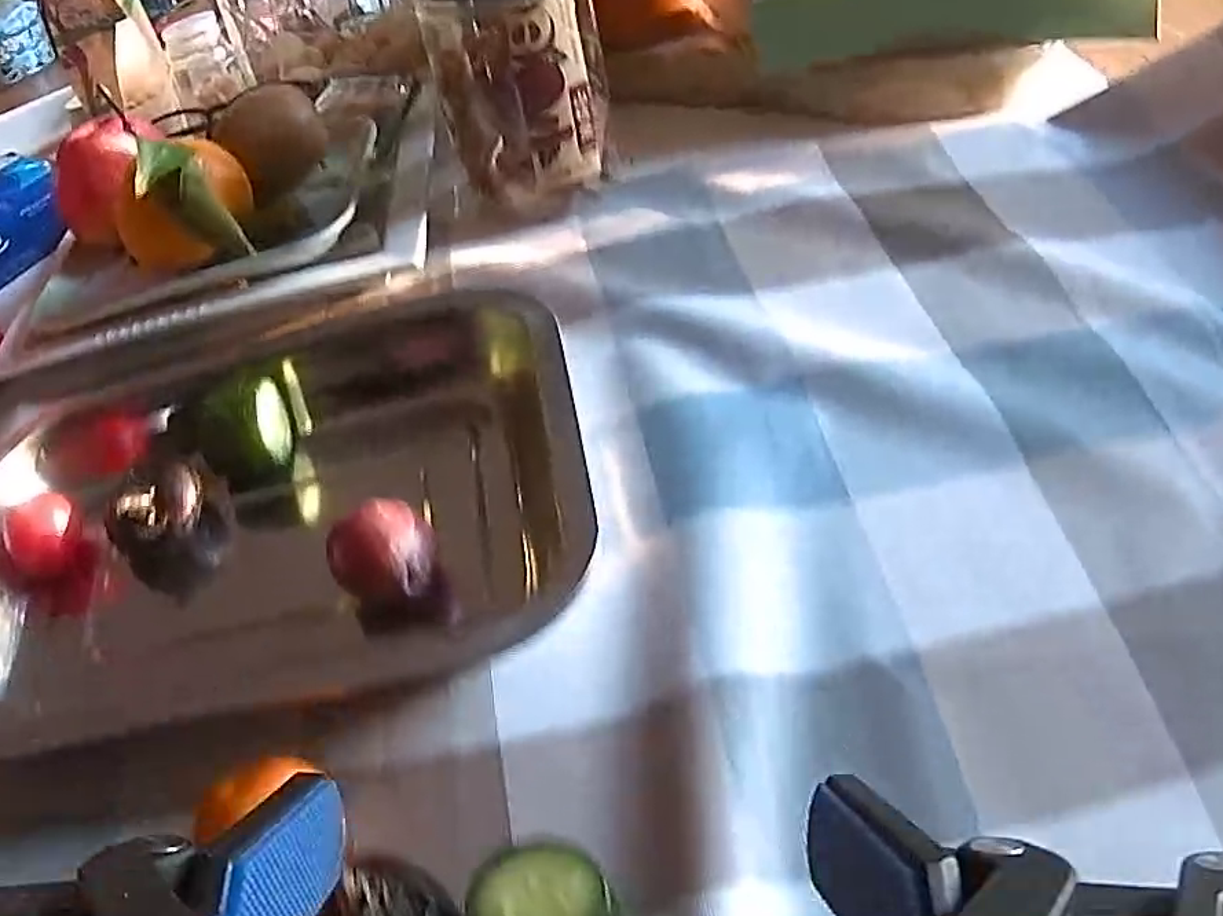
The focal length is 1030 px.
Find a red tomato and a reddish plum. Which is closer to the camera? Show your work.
Red tomato: at (39, 535), depth ≈ 36.1 cm
Reddish plum: at (376, 546), depth ≈ 31.3 cm
Comparison: 31.3 < 36.1
Closer: reddish plum
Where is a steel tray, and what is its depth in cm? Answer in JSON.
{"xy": [555, 402], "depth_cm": 33.8}
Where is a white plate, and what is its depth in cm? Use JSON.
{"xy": [329, 211], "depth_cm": 47.6}
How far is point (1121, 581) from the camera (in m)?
0.285
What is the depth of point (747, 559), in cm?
31.6
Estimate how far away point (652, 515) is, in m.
0.335
